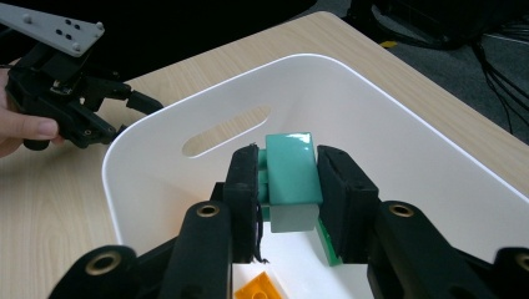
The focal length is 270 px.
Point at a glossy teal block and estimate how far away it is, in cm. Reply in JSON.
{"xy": [295, 189], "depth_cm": 9.4}
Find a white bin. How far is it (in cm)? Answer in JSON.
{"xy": [320, 100], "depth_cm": 23.5}
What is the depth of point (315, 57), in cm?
21.0
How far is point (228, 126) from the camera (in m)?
0.36
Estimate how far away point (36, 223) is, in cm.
29.3
